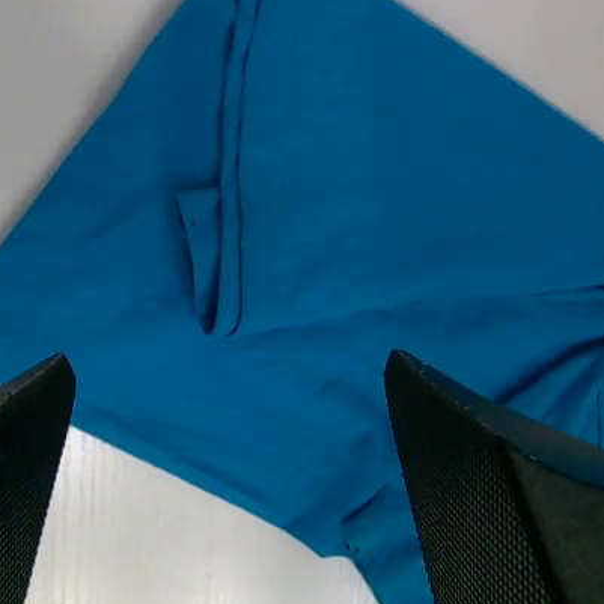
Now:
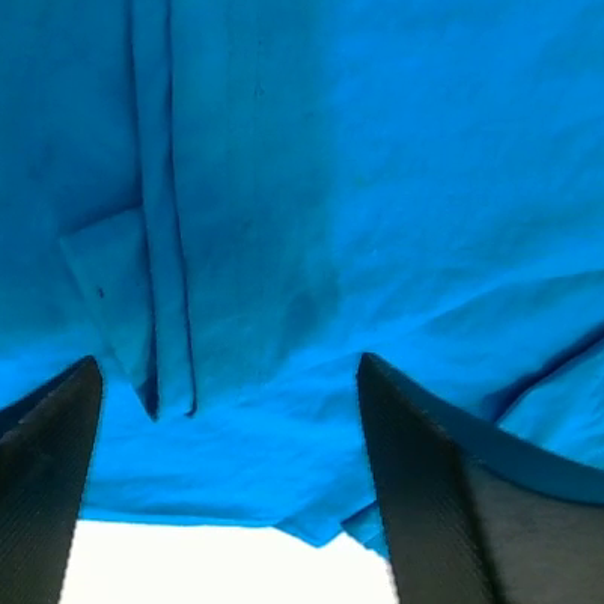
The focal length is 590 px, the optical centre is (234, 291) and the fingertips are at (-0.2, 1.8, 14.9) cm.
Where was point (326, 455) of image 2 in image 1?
[329, 442]
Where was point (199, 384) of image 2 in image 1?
[244, 298]
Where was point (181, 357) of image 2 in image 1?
[234, 274]
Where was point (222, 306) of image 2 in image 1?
[261, 248]
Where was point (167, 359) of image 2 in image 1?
[226, 274]
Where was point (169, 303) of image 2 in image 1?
[230, 239]
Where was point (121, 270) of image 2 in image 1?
[205, 214]
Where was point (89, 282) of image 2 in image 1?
[186, 220]
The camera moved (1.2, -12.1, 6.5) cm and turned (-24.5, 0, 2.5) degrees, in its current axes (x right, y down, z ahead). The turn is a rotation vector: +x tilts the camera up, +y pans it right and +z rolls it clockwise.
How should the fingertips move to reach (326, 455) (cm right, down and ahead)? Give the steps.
Match in image 1: (329, 442)
Lens distortion: small
With the camera's turn undone = (329, 442) rotated by (24.5, 0, -2.5) degrees = (328, 181)
Disparity in y = 181 - 455 = -274 px
Pixels from centre = 181 - 291 = -110 px
Depth = (focal length * move down - pixels from centre * move ahead) / disparity = (590 * (-12.1) - (-110) * 6.5) / (-274) = (-7139 - (-715)) / (-274) = -6424 / (-274) = 23.4 cm
Right of the camera = (x - centre x) * depth / focal length = (326 - 234) * 23.4 / 590 = 3.6 cm
Down from the camera = (y - centre y) * depth / focal length = (455 - 291) * 23.4 / 590 = 6.5 cm
From the fingertips = (right, down, depth) - fingertips = (3.6, 6.5, 23.4) - (-0.2, 1.8, 14.9) = (3.8, 4.7, 8.5) cm
Between the fingers? no
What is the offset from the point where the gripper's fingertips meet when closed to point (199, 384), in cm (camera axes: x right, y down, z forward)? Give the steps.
Match in image 1: (244, 298)
Lens distortion: small
With the camera's turn undone = (244, 298) rotated by (24.5, 0, -2.5) degrees = (239, 30)
Disparity in y = 30 - 384 = -354 px
Pixels from centre = 30 - 291 = -261 px
Depth = (focal length * move down - pixels from centre * move ahead) / disparity = (590 * (-12.1) - (-261) * 6.5) / (-354) = (-7139 - (-1696.5)) / (-354) = -5442.5 / (-354) = 15.4 cm
Right of the camera = (x - centre x) * depth / focal length = (199 - 234) * 15.4 / 590 = -0.9 cm
Down from the camera = (y - centre y) * depth / focal length = (384 - 291) * 15.4 / 590 = 2.4 cm
From the fingertips = (right, down, depth) - fingertips = (-0.9, 2.4, 15.4) - (-0.2, 1.8, 14.9) = (-0.7, 0.6, 0.5) cm
Between the fingers? yes
